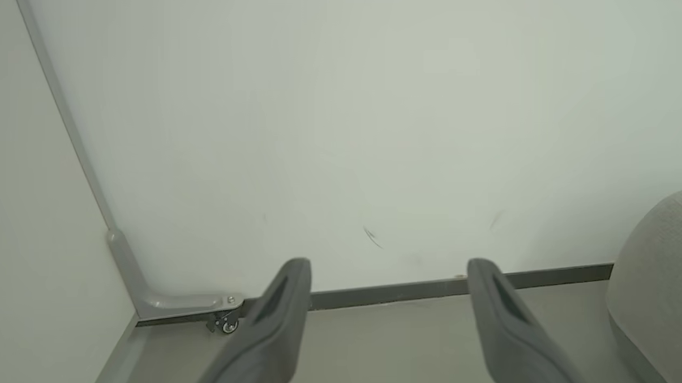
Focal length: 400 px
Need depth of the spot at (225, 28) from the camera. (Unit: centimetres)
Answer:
67.8 cm
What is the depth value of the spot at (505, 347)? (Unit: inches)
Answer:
2.7 in
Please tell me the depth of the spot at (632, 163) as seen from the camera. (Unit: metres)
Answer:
0.752 m
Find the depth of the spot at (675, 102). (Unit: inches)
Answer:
27.4 in
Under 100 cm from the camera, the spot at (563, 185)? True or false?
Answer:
true
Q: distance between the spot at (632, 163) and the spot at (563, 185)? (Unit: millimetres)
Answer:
151 mm
